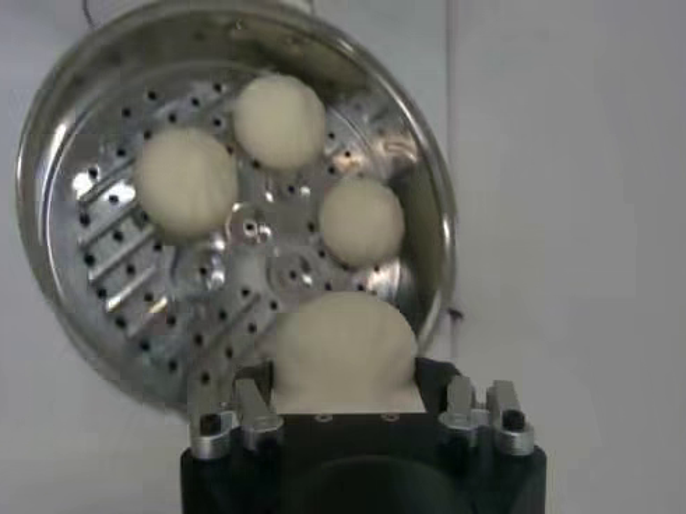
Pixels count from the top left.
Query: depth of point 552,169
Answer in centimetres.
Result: Estimated at 56.9 cm.
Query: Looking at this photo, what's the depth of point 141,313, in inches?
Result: Point 141,313 sits about 12.4 in away.
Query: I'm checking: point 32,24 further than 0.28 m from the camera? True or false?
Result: True.
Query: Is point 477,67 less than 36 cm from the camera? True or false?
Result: False.
